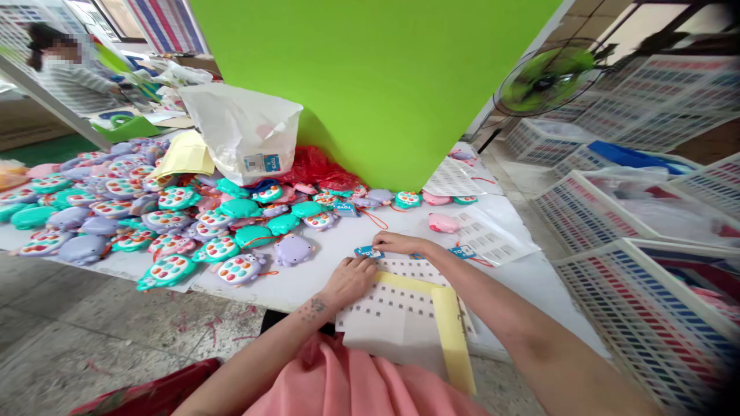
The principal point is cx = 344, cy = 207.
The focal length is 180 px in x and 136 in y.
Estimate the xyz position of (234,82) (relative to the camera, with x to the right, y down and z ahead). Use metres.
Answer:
(-0.638, -0.967, 1.049)

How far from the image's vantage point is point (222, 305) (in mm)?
959

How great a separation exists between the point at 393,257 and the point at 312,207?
0.876 feet

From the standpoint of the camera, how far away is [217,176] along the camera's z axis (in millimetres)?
497

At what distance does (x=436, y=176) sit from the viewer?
0.669 meters

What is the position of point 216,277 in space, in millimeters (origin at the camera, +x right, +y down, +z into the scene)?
(-281, 206, 396)

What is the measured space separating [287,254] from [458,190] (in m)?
0.592

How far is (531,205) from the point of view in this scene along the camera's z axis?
172.9 centimetres

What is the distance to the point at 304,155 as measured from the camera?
551 millimetres

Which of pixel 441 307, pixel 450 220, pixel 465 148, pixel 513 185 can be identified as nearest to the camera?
pixel 441 307

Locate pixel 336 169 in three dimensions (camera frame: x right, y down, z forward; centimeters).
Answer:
(-2.3, -15.6, 57.4)

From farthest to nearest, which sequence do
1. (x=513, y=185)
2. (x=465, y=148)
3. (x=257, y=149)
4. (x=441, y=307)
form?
1. (x=513, y=185)
2. (x=465, y=148)
3. (x=257, y=149)
4. (x=441, y=307)

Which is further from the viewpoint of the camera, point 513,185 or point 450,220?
point 513,185

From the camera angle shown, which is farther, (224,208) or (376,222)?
(376,222)

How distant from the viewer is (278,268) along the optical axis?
1.352ft

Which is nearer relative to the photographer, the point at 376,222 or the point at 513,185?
the point at 376,222

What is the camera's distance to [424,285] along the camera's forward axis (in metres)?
0.395

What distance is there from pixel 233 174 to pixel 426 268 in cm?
56.3

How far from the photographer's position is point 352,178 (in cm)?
57.4

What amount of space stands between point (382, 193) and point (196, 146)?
568 mm

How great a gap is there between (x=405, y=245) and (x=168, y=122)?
1523mm

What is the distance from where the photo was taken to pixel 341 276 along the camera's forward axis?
0.358m

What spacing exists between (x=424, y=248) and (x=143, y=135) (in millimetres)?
1374
